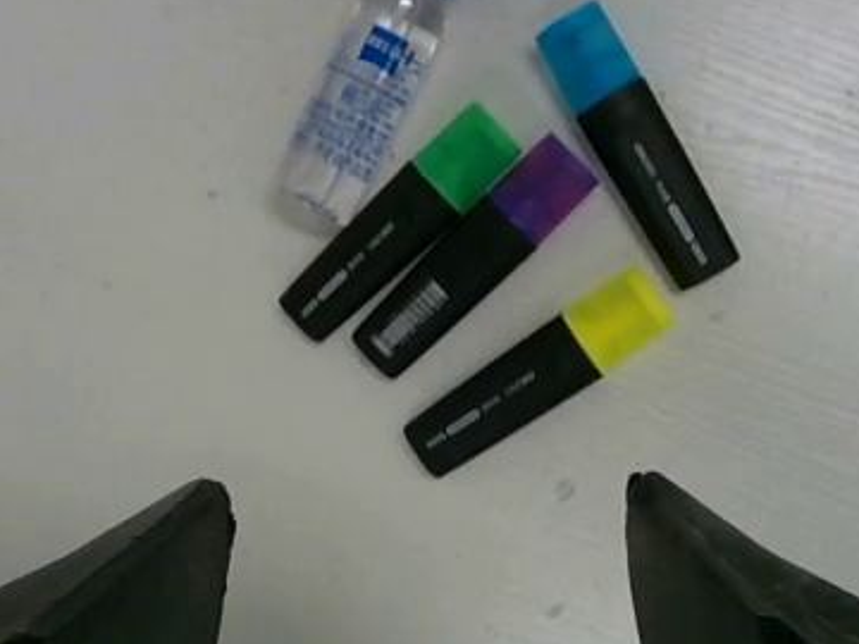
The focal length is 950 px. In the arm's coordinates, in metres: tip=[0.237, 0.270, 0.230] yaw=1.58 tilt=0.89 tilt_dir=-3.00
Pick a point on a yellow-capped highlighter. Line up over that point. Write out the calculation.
Yellow-capped highlighter: at (569, 354)
Where the gripper would land: (536, 430)
Error right in the picture ≈ 0.013 m
Error up in the picture ≈ 0.027 m
Picture right, in the arm's axes = (cos(yaw), sin(yaw)) = (cos(1.58), sin(1.58)) = (-0.009, 1.000)
Picture up, in the arm's axes = (-sin(yaw), cos(yaw)) = (-1.000, -0.009)
Move = error right * picture right + error up * picture up = 0.013 * (-0.009, 1.000) + 0.027 * (-1.000, -0.009) = (-0.027, 0.013) m
New position = tip + move = (0.237, 0.270) + (-0.027, 0.013) = (0.210, 0.283) m
Length of the move = sqrt((-0.027)^2 + 0.013^2) = 0.030 m
Already lined up (within 0.02 m)? 0.030 >= 0.02, so no
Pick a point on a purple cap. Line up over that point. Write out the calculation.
Purple cap: at (547, 182)
Where the gripper would land: (536, 430)
Error right in the picture ≈ 0.007 m
Error up in the picture ≈ 0.087 m
Picture right, in the arm's axes = (cos(yaw), sin(yaw)) = (cos(1.58), sin(1.58)) = (-0.009, 1.000)
Picture up, in the arm's axes = (-sin(yaw), cos(yaw)) = (-1.000, -0.009)
Move = error right * picture right + error up * picture up = 0.007 * (-0.009, 1.000) + 0.087 * (-1.000, -0.009) = (-0.087, 0.006) m
New position = tip + move = (0.237, 0.270) + (-0.087, 0.006) = (0.150, 0.276) m
Length of the move = sqrt((-0.087)^2 + 0.006^2) = 0.087 m
Already lined up (within 0.02 m)? 0.087 >= 0.02, so no
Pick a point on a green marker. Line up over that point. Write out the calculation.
Green marker: at (473, 151)
Where the gripper would land: (536, 430)
Error right in the picture ≈ -0.019 m
Error up in the picture ≈ 0.099 m
Picture right, in the arm's axes = (cos(yaw), sin(yaw)) = (cos(1.58), sin(1.58)) = (-0.009, 1.000)
Picture up, in the arm's axes = (-sin(yaw), cos(yaw)) = (-1.000, -0.009)
Move = error right * picture right + error up * picture up = -0.019 * (-0.009, 1.000) + 0.099 * (-1.000, -0.009) = (-0.099, -0.020) m
New position = tip + move = (0.237, 0.270) + (-0.099, -0.020) = (0.138, 0.250) m
Length of the move = sqrt((-0.099)^2 + (-0.020)^2) = 0.101 m
Already lined up (within 0.02 m)? 0.101 >= 0.02, so no
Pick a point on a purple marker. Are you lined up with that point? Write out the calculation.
Purple marker: at (507, 225)
Where the gripper would land: (536, 430)
Error right in the picture ≈ -0.008 m
Error up in the picture ≈ 0.072 m
Picture right, in the arm's axes = (cos(yaw), sin(yaw)) = (cos(1.58), sin(1.58)) = (-0.009, 1.000)
Picture up, in the arm's axes = (-sin(yaw), cos(yaw)) = (-1.000, -0.009)
Move = error right * picture right + error up * picture up = -0.008 * (-0.009, 1.000) + 0.072 * (-1.000, -0.009) = (-0.072, -0.009) m
New position = tip + move = (0.237, 0.270) + (-0.072, -0.009) = (0.165, 0.261) m
Length of the move = sqrt((-0.072)^2 + (-0.009)^2) = 0.073 m
Lined up (within 0.02 m)? 0.073 >= 0.02, so no
